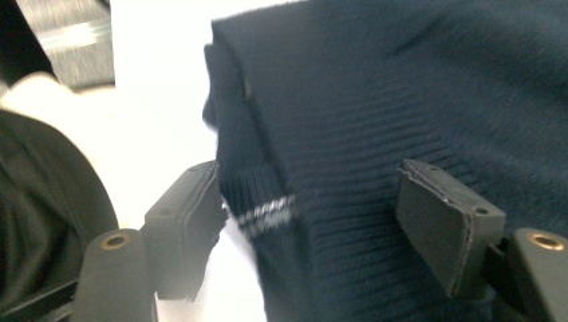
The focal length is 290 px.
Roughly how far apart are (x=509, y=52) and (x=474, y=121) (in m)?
0.044

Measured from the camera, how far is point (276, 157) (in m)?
0.105

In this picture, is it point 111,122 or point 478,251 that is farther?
point 111,122

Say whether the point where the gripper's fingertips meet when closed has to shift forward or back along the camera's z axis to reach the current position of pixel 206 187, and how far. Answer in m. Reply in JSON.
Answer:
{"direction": "back", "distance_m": 0.030}

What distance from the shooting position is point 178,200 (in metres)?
0.074

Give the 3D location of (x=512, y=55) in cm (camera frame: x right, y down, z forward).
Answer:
(10.6, -4.9, 13.4)

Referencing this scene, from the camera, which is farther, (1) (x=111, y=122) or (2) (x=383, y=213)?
(1) (x=111, y=122)

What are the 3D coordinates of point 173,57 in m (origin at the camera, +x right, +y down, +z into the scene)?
(-0.066, -0.062, 0.173)

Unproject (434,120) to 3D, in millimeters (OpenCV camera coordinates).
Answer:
(64, -17, 122)

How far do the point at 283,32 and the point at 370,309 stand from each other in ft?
0.425

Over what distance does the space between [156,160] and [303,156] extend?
8.0 centimetres

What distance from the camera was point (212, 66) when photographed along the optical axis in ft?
0.461

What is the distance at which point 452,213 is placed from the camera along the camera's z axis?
2.71 inches

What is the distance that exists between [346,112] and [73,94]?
0.249 metres

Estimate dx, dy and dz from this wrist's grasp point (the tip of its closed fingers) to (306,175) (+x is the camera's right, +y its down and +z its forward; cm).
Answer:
(-0.1, -0.2, -1.3)

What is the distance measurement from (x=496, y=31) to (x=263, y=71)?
116 mm

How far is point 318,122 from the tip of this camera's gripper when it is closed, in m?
0.023

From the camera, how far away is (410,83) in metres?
0.136

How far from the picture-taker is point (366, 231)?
0.307 ft

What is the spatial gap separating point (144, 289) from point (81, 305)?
0.010m

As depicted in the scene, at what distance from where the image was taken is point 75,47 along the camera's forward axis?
1097mm

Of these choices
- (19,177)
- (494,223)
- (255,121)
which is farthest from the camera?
(19,177)

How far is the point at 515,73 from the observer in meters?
0.131

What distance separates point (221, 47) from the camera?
0.484 feet

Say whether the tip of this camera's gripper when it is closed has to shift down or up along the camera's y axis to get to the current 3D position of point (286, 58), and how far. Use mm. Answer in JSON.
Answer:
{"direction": "up", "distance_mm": 56}

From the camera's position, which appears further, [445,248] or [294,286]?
[294,286]

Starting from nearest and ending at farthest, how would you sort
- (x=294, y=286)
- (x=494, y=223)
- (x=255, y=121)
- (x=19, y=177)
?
(x=494, y=223), (x=294, y=286), (x=255, y=121), (x=19, y=177)
